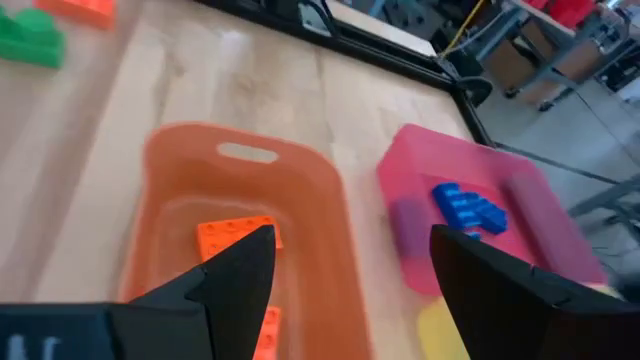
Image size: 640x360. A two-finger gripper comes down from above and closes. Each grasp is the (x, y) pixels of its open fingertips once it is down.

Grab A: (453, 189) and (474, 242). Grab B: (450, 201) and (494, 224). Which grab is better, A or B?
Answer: A

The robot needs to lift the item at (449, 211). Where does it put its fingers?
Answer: [[463, 189], [483, 239]]

